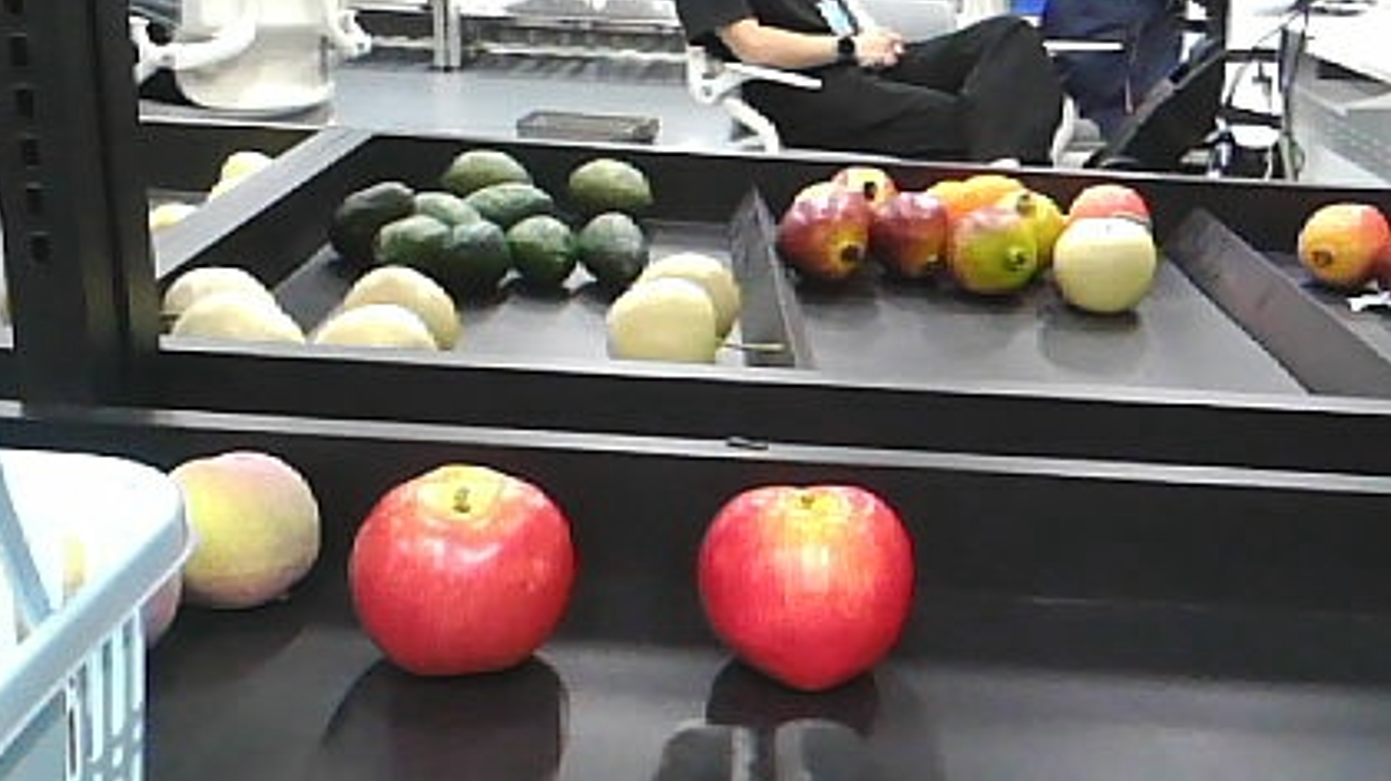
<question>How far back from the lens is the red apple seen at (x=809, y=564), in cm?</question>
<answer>71.0 centimetres</answer>
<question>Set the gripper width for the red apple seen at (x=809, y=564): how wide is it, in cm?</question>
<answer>9.5 centimetres</answer>
